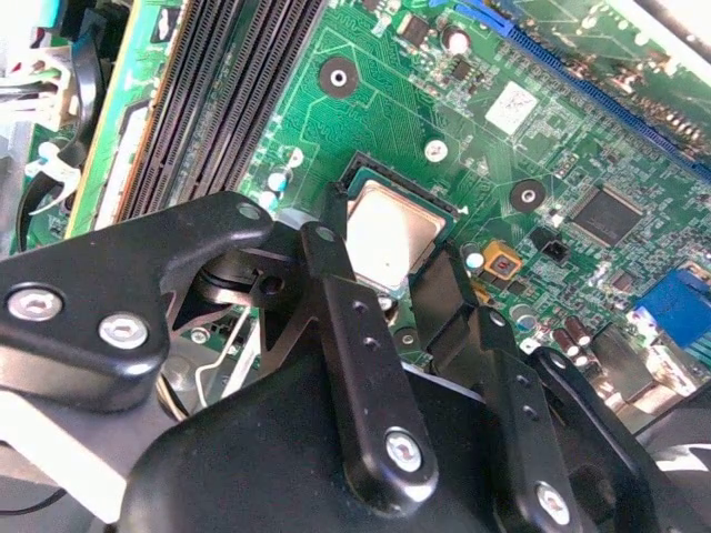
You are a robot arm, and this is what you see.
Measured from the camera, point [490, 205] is 16 cm away.
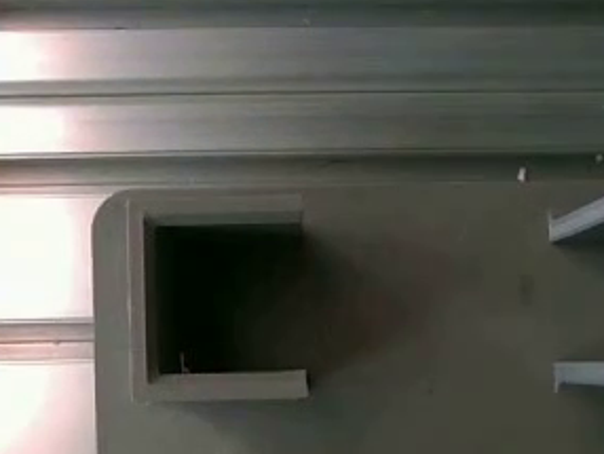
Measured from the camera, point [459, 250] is 20 cm away.
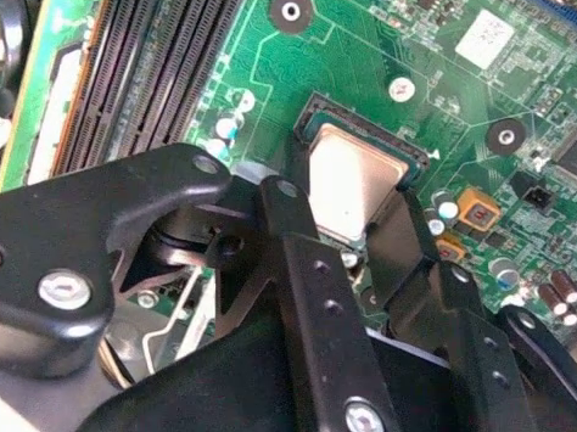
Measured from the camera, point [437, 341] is 10 cm away.
